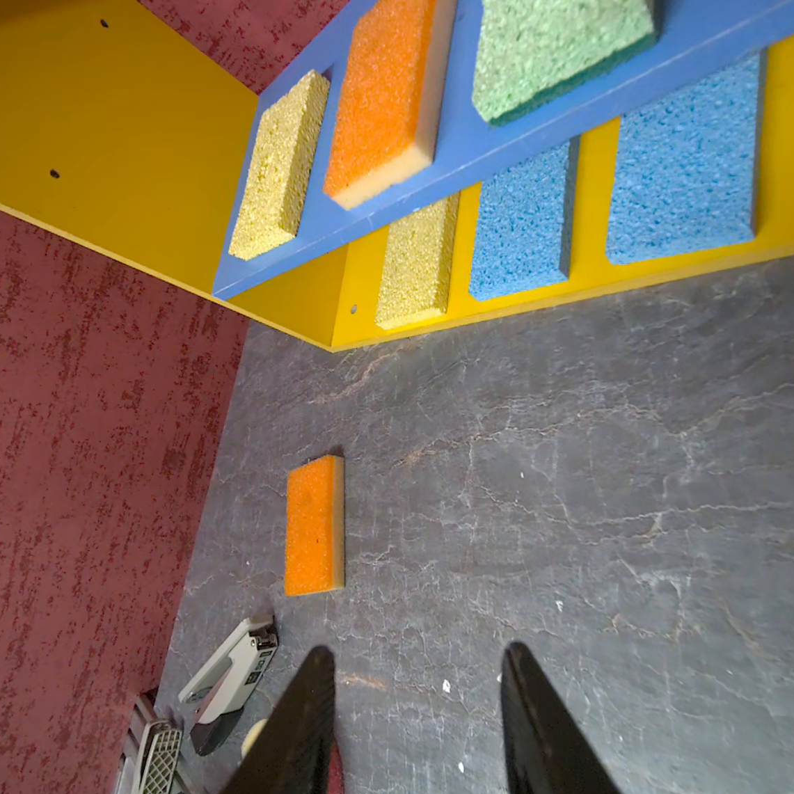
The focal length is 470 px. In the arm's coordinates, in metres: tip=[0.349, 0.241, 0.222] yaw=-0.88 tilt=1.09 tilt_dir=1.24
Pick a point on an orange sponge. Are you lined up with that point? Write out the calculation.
Orange sponge: at (383, 149)
Where the gripper would land if lowered vertically: (711, 644)
Offset right in the picture ≈ -0.057 m
Offset up in the picture ≈ 0.214 m
Picture right, in the arm's axes = (cos(yaw), sin(yaw)) = (cos(-0.88), sin(-0.88)) = (0.637, -0.771)
Picture up, in the arm's axes = (-sin(yaw), cos(yaw)) = (0.771, 0.637)
Move = offset right × picture right + offset up × picture up = -0.057 × (0.637, -0.771) + 0.214 × (0.771, 0.637) = (0.129, 0.180) m
Target = tip + move = (0.349, 0.241) + (0.129, 0.180) = (0.478, 0.421) m
Distance to move = √(0.129² + 0.180²) = 0.221 m
Lined up (within 0.02 m)? 0.221 ≥ 0.02, so no
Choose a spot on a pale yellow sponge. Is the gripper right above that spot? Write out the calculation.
Pale yellow sponge: at (290, 120)
Where the gripper would land if lowered vertically: (711, 644)
Offset right in the picture ≈ -0.161 m
Offset up in the picture ≈ 0.326 m
Picture right, in the arm's axes = (cos(yaw), sin(yaw)) = (cos(-0.88), sin(-0.88)) = (0.637, -0.771)
Picture up, in the arm's axes = (-sin(yaw), cos(yaw)) = (0.771, 0.637)
Move = offset right × picture right + offset up × picture up = -0.161 × (0.637, -0.771) + 0.326 × (0.771, 0.637) = (0.149, 0.332) m
Target = tip + move = (0.349, 0.241) + (0.149, 0.332) = (0.498, 0.573) m
Distance to move = √(0.149² + 0.332²) = 0.364 m
Lined up (within 0.02 m)? 0.364 ≥ 0.02, so no
